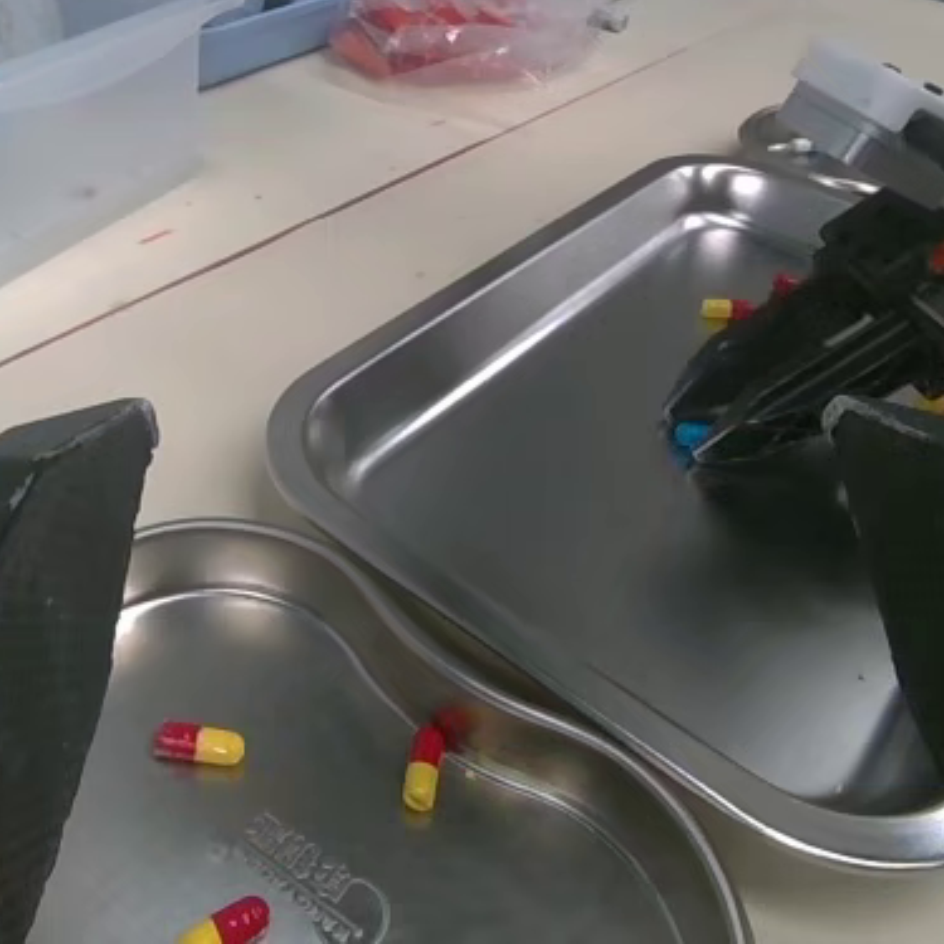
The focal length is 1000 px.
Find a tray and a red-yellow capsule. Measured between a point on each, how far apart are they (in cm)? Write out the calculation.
Tray: pixel (482, 451), depth ≈ 31.5 cm
Red-yellow capsule: pixel (419, 794), depth ≈ 21.5 cm
Difference in the image plane ≈ 6.7 cm
Depth difference = 31.5 - 21.5 = 10.0 cm
Total distance = sqrt(difference in the image plane^2 + depth difference^2) = sqrt(6.7^2 + 10.0^2) = 12.0 cm
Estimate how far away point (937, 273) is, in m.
0.28
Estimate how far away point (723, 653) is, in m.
0.26
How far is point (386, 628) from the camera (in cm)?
24.0
